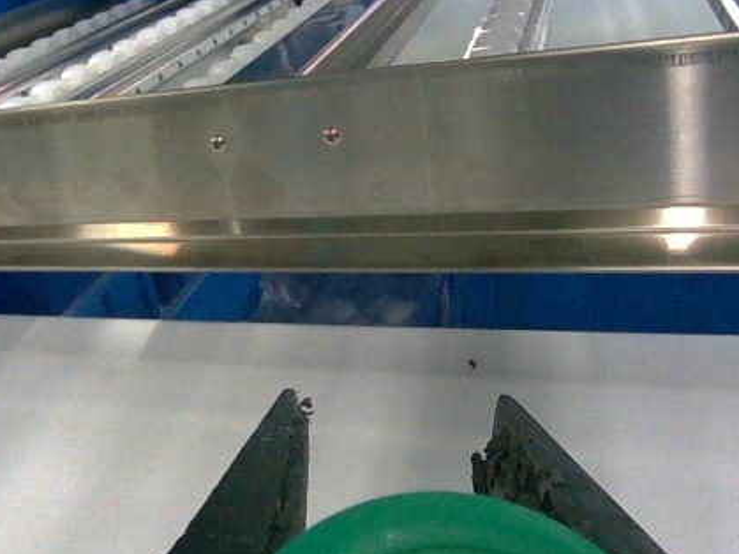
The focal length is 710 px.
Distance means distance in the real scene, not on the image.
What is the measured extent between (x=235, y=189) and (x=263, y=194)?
0.048 feet

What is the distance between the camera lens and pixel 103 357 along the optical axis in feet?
1.498

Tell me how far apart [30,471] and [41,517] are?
0.037 metres

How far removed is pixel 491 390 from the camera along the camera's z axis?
1.231 feet

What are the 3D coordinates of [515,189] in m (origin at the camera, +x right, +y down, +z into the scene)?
(0.060, -0.037, 0.295)

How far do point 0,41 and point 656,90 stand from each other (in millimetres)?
699

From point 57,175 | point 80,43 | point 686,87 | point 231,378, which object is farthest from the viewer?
point 80,43

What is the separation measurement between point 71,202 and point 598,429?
29.3 cm

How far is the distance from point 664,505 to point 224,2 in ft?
2.027

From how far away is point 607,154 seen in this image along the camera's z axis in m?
0.275

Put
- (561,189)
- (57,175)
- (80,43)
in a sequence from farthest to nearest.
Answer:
(80,43) → (57,175) → (561,189)

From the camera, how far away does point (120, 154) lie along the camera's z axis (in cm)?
33.8

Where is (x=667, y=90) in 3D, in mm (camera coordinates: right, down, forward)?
(107, -67, 255)

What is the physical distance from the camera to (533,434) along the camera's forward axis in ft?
0.284

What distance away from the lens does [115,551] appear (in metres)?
0.346

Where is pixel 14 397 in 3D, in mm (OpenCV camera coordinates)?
(-230, 78, 444)

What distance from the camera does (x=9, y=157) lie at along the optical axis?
1.178 feet

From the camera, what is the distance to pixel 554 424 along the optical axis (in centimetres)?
35.3

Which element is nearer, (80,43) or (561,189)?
(561,189)

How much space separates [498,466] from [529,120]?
0.202m

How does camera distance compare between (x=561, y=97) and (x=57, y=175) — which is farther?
(x=57, y=175)

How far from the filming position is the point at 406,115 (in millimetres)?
287

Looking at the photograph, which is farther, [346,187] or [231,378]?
[231,378]
